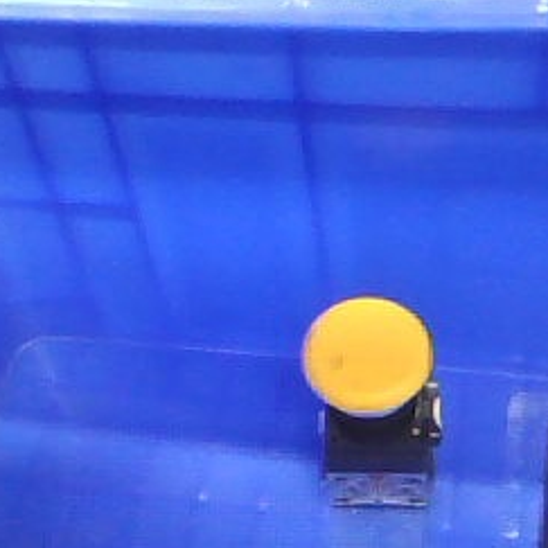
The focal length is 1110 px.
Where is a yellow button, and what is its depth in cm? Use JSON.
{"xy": [366, 350], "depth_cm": 32.8}
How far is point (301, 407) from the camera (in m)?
0.410
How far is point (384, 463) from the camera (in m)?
0.356
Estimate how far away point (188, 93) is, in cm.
33.6
